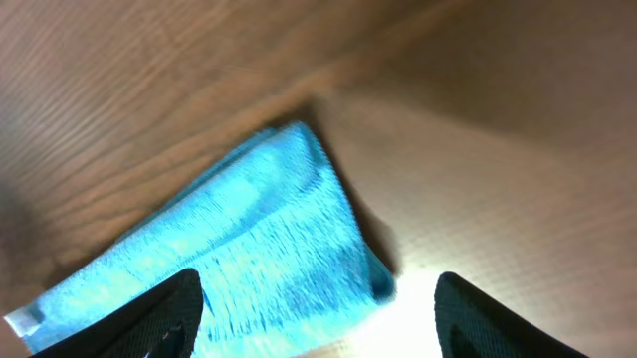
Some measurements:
Prompt: Gripper aimed at the cloth at [257, 227], within 1 in? Return a boolean.
Response: false

Prompt: In the direction the gripper is pointing, how far off is the cloth at [257, 227] in inches?
Response: To be level with the cloth at [257, 227], the gripper must still advance 3.6 in.

